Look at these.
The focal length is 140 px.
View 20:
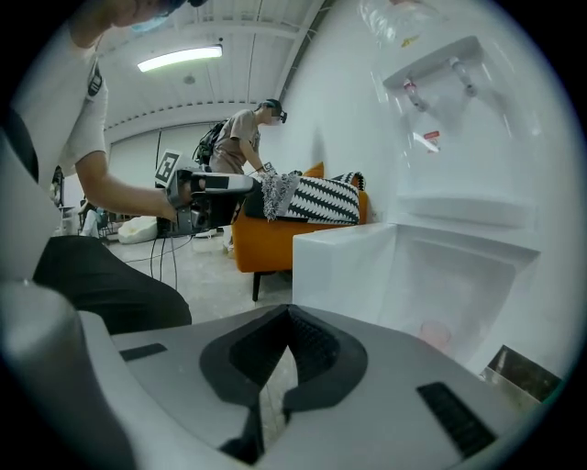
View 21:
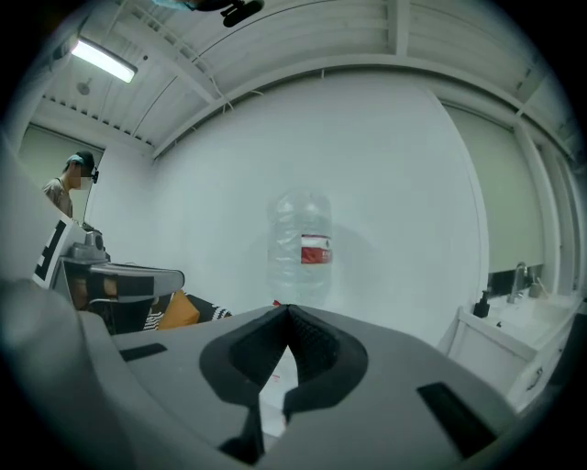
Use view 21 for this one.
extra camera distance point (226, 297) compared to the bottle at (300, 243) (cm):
43.3
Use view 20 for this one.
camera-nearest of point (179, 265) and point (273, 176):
point (273, 176)
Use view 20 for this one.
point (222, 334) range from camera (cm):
6.1
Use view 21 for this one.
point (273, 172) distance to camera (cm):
86.7
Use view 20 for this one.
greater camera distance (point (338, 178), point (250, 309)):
point (338, 178)
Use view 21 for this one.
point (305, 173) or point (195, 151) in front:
point (305, 173)
